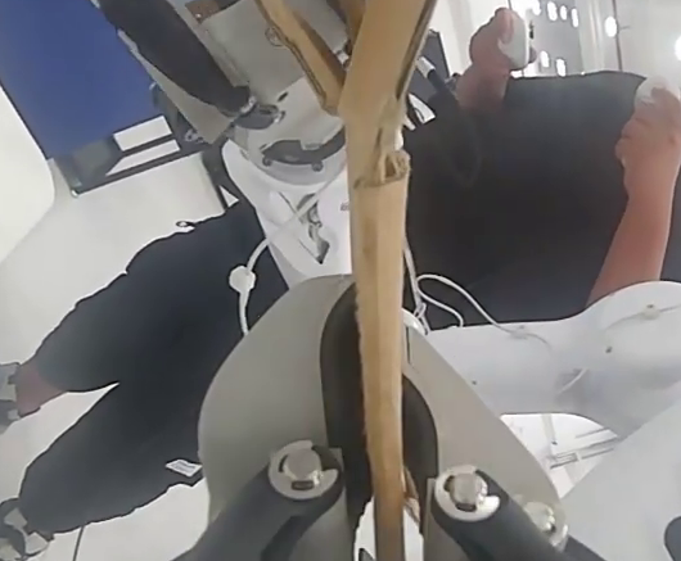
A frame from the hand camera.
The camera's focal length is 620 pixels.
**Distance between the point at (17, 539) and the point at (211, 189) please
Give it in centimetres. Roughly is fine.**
Close to 257 cm.

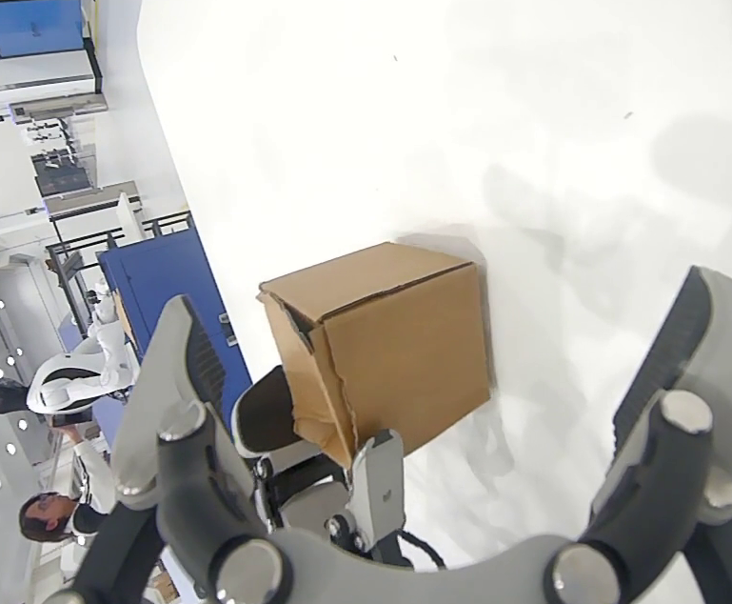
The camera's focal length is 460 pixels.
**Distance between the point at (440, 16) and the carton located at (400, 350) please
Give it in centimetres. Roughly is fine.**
Close to 15 cm.

